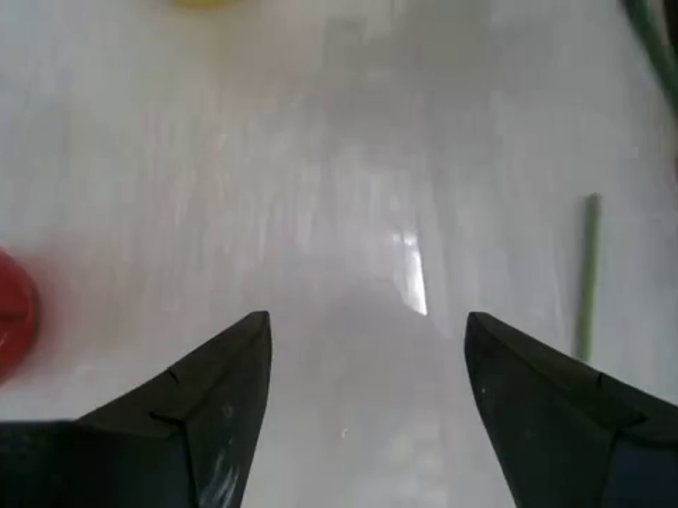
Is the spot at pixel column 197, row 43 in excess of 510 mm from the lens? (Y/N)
N.
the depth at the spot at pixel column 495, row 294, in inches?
About 8.1 in from the camera.
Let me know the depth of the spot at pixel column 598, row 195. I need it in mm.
The depth is 212 mm.
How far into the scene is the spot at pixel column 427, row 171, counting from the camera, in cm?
Roughly 21.7 cm from the viewpoint.
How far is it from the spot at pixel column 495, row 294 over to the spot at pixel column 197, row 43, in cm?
Roughly 19.3 cm.
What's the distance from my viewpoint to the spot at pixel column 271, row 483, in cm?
The spot at pixel column 271, row 483 sits about 19.5 cm away.
